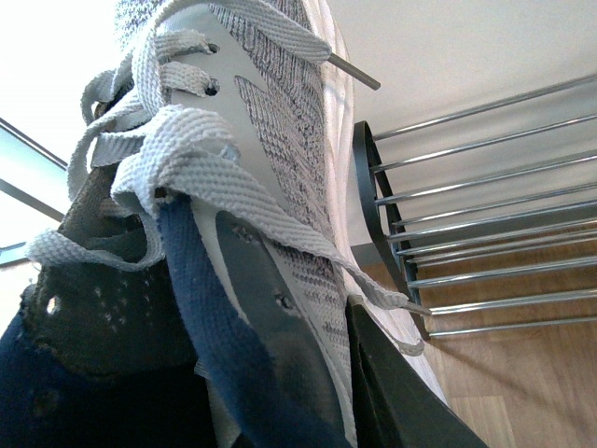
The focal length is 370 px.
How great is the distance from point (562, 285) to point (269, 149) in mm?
836

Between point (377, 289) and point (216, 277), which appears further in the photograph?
point (377, 289)

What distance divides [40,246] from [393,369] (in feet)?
0.225

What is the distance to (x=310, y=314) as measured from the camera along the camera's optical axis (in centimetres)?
7.3

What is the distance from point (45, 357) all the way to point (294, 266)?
0.050 m

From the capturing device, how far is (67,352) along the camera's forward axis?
7.2 cm

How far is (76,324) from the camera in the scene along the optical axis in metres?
0.073

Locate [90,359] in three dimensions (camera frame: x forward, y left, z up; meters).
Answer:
(0.074, 0.042, -0.026)

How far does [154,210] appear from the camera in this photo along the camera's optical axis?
0.063m

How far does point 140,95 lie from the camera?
0.254 ft

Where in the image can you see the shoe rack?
[486, 176]

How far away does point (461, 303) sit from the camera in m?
0.780

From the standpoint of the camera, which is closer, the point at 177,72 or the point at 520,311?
the point at 177,72

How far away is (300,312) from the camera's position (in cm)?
7.1

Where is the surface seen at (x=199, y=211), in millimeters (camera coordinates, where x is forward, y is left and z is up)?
(64, 17, 3)

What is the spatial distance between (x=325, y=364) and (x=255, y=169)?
1.62 inches

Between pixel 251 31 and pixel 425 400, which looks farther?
pixel 251 31

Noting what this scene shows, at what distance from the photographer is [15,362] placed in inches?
2.65
